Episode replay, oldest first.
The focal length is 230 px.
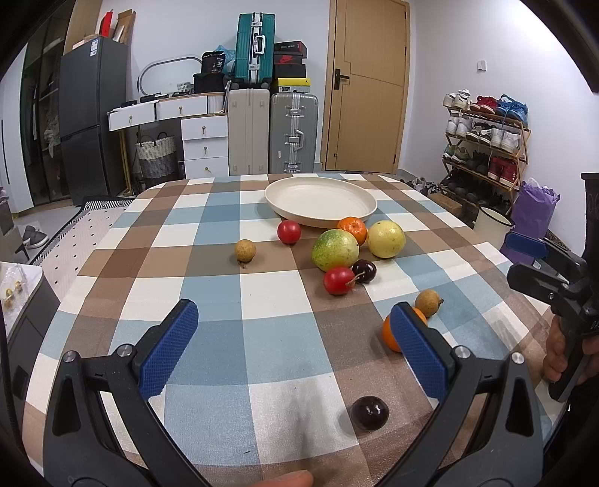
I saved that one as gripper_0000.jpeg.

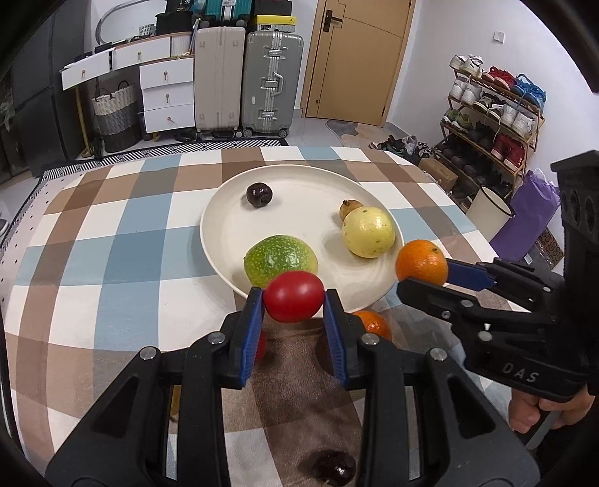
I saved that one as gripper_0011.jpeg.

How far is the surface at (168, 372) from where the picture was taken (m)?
0.06
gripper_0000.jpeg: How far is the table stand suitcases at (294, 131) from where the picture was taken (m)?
1.54
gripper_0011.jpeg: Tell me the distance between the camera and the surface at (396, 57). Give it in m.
1.56
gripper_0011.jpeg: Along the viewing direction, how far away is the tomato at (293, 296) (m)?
0.11
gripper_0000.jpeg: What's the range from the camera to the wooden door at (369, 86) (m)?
1.87
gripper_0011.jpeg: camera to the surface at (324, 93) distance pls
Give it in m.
1.77
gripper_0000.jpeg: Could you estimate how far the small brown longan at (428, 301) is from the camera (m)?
0.19
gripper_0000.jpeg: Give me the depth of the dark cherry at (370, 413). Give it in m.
0.10
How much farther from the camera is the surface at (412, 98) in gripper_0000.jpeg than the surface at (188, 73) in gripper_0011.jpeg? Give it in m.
0.94
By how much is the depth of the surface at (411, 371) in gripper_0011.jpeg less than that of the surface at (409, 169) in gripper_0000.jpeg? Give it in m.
2.21
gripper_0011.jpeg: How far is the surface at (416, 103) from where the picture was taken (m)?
1.66
